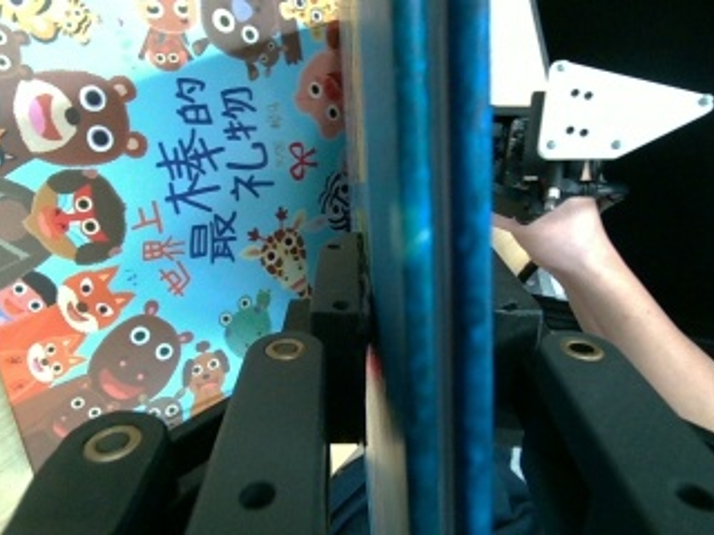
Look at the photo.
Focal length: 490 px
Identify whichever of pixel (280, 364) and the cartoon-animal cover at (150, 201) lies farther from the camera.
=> cartoon-animal cover at (150, 201)
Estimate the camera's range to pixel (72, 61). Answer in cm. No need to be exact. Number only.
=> 22
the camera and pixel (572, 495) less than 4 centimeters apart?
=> No
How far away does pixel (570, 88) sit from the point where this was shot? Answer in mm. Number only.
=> 246
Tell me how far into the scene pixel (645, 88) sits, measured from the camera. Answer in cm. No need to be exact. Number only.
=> 25
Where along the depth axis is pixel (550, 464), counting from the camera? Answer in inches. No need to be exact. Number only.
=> 3
